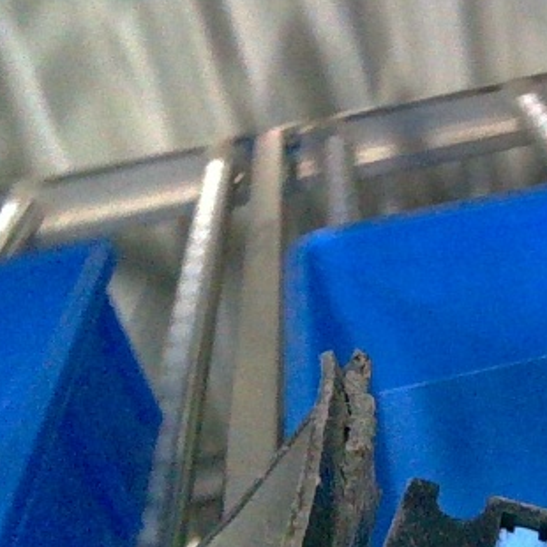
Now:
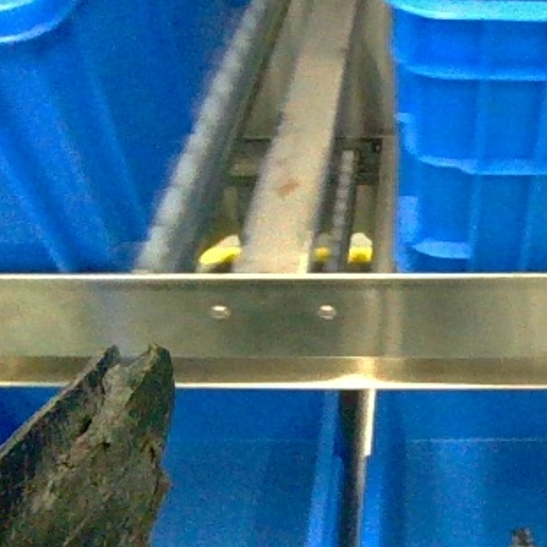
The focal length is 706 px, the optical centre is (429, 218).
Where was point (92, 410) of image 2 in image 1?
on the gripper
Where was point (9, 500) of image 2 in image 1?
on the gripper
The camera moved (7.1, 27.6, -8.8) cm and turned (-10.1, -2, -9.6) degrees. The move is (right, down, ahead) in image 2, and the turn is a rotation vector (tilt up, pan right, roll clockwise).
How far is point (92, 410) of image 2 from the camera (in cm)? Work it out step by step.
Match in image 1: it moves with the camera, so can't triangulate
Depth ~ 8.4 cm
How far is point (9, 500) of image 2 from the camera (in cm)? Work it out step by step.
Match in image 1: it moves with the camera, so can't triangulate
Depth ~ 7.0 cm
